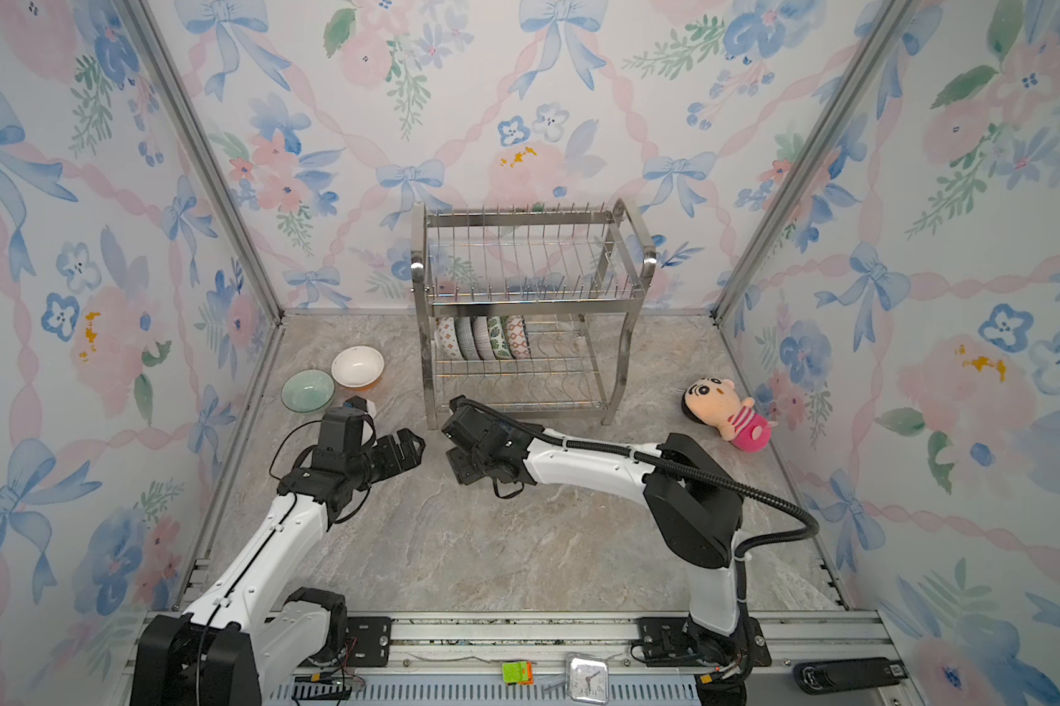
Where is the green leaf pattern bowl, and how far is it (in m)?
(498, 340), 1.020 m
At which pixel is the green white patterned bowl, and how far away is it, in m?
(447, 329), 1.022 m
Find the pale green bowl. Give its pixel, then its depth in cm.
(305, 391), 104.0 cm
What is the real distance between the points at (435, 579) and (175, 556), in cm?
48.3
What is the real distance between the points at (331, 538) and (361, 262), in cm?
63.7
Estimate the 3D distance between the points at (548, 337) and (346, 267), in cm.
53.4
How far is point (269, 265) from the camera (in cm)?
115.6
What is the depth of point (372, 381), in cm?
102.4
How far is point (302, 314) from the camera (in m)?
1.236
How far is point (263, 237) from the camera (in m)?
1.097
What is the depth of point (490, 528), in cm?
87.6
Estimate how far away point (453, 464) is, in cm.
83.0
